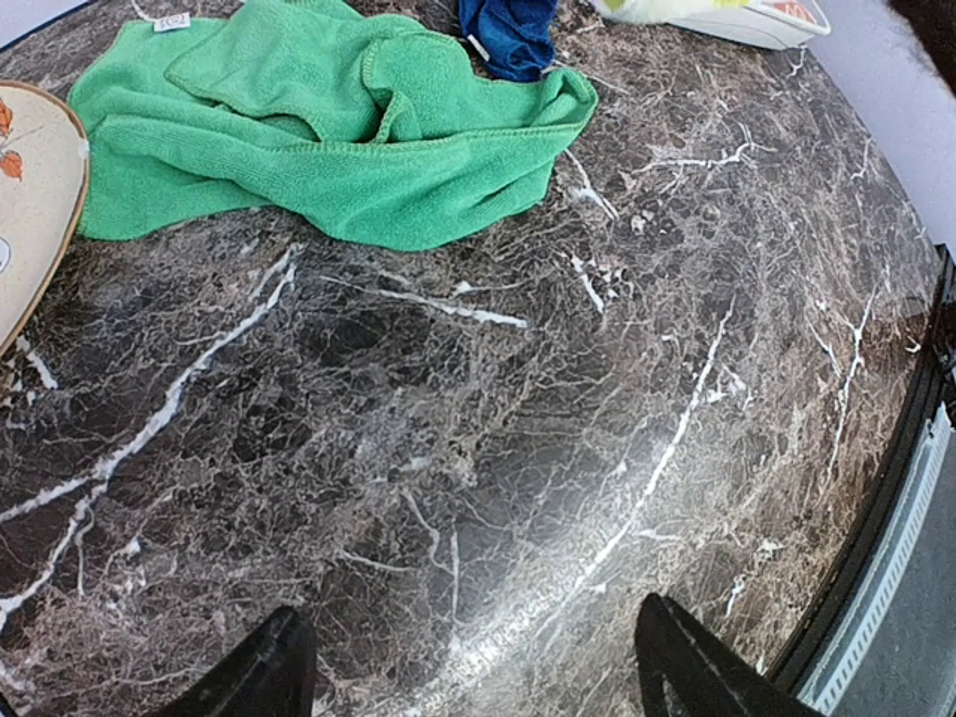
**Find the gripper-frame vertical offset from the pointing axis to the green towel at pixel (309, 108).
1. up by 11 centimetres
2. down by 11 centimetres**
1. up by 11 centimetres

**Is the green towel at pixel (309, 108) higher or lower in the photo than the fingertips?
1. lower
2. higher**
2. higher

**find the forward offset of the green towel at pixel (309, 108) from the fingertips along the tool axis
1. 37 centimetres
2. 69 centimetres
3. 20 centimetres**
3. 20 centimetres

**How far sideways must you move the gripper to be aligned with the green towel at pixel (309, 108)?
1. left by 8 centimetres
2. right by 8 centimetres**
1. left by 8 centimetres

